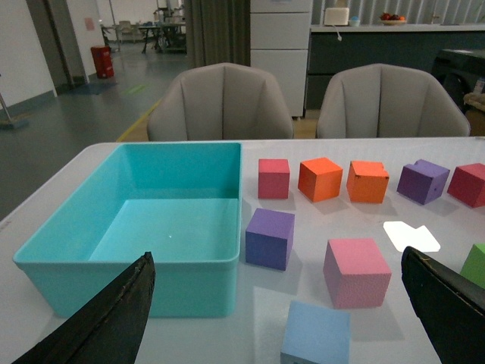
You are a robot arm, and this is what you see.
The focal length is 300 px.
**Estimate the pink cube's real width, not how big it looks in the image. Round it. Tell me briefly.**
Roughly 9 cm.

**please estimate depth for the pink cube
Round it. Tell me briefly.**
Approximately 35 cm.

